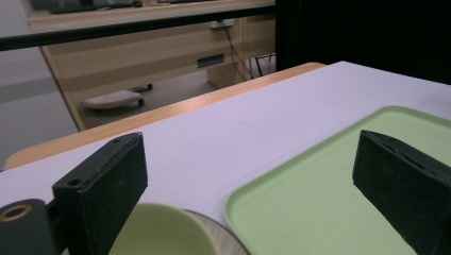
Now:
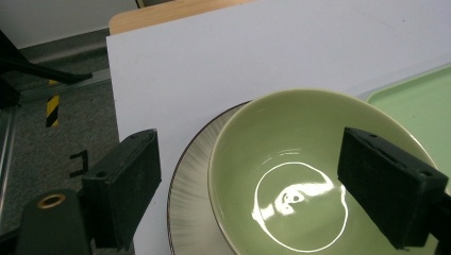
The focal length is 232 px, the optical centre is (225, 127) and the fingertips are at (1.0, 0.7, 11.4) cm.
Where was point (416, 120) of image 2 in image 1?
[275, 208]
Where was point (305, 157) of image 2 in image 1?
out of view
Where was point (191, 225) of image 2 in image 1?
out of view
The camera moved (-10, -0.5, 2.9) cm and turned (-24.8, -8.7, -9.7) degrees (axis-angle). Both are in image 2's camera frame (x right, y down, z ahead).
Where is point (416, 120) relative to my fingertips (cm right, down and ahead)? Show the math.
In image 1: (275, 208)
Lens distortion: small
Corrected for the turn = (275, 208) rotated by (24.8, 8.7, 9.7) degrees = (304, 116)
Parallax in x = 304 - 416 = -112 px
Pixels from centre = 304 - 225 = 79 px
Depth = (focal length × move right - pixels from centre × move ahead) / parallax = (232 × (-10) - 79 × 2.9) / (-112) = (-2320 - 229.1) / (-112) = -2549.1 / (-112) = 22.8 cm
Right of the camera ≈ 19.0 cm
Down from the camera ≈ -0.7 cm
Offset = (right, down, depth) - fingertips = (19.0, -0.7, 22.8) - (1.0, 0.7, 11.4) = (18.0, -1.4, 11.4) cm
Between the fingers? no
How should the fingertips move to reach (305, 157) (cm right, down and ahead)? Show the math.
In image 1: out of view, so can't triangulate
Estimated depth ≈ 18.4 cm
Right of the camera = (x - centre x) × depth / focal length = (305 - 225) × 18.4 / 232 = 6.3 cm
Down from the camera = (y - centre y) × depth / focal length = (157 - 127) × 18.4 / 232 = 2.4 cm
Offset = (right, down, depth) - fingertips = (6.3, 2.4, 18.4) - (1.0, 0.7, 11.4) = (5.3, 1.7, 7.0) cm
Between the fingers? no
